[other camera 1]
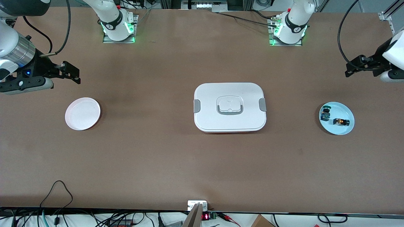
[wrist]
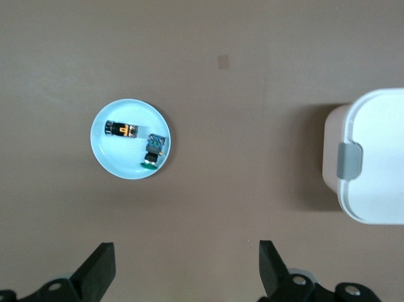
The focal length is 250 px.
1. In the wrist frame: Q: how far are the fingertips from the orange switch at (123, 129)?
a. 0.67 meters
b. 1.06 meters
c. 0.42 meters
c
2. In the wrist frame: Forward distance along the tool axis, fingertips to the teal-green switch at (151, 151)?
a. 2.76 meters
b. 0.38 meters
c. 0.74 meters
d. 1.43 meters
b
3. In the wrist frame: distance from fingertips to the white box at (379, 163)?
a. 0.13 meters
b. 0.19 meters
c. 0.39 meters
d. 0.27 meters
c
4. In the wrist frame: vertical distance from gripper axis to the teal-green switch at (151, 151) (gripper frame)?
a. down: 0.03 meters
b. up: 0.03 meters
b
